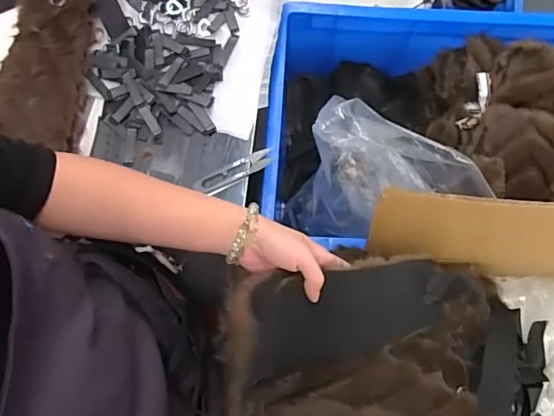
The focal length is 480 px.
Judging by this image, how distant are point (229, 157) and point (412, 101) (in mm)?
379

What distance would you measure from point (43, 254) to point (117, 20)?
15.97 inches

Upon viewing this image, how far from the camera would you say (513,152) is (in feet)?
1.962

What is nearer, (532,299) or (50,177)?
(50,177)

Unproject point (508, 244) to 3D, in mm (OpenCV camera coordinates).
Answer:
(276, 44, 579)

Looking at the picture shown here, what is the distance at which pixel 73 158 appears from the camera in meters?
0.435

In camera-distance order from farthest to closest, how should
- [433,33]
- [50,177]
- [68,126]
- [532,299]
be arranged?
[433,33], [532,299], [68,126], [50,177]

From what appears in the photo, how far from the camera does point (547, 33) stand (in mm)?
710

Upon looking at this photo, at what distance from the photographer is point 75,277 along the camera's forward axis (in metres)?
0.341

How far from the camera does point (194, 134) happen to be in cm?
59.3

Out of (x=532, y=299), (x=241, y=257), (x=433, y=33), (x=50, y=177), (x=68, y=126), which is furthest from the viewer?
(x=433, y=33)

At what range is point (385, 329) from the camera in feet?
1.653

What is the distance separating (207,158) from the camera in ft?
1.917

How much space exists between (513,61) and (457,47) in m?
0.134

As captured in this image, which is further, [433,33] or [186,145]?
[433,33]

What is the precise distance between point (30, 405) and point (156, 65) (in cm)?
44.2

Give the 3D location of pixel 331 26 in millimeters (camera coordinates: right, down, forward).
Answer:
(83, -273, 732)

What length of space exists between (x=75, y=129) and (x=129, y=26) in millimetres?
151

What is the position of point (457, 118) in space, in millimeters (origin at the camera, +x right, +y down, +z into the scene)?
(262, -130, 707)

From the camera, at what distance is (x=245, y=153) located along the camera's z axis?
22.96 inches

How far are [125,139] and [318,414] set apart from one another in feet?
1.272

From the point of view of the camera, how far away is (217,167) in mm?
580

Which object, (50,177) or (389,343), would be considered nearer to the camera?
(50,177)
